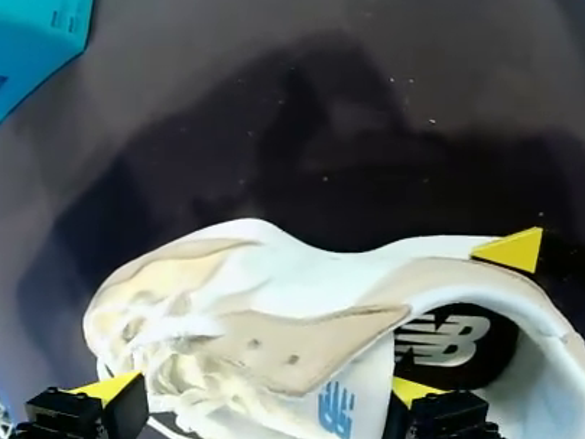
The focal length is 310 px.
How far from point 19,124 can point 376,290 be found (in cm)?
41.6

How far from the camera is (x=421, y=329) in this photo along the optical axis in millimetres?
135

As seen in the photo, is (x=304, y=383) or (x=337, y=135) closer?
(x=304, y=383)

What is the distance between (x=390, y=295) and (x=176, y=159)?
0.548 ft

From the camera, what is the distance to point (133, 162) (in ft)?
0.68

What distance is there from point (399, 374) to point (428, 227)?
0.08 m

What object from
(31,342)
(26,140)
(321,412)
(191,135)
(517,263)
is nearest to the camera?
(321,412)

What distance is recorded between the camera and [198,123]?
0.19 metres

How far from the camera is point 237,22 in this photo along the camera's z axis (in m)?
0.18

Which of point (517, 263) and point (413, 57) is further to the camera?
point (413, 57)

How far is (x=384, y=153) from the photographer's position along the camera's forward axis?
0.548ft

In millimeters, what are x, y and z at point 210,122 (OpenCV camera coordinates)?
(-52, -66, 190)

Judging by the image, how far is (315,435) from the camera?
0.08 m

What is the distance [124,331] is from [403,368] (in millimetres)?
150

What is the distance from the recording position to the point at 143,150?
20.4 centimetres

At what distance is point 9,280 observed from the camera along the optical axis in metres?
0.28

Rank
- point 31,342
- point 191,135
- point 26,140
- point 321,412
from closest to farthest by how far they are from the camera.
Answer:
point 321,412
point 191,135
point 26,140
point 31,342

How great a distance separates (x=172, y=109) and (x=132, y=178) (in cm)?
6.2

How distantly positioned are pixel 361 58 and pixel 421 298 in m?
0.14

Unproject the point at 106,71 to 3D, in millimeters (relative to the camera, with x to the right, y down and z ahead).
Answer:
(-156, -138, 209)

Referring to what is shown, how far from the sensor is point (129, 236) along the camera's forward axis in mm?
214

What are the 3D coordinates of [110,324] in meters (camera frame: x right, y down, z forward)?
(-0.100, 0.056, 0.140)

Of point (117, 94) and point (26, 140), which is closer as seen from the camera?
point (117, 94)
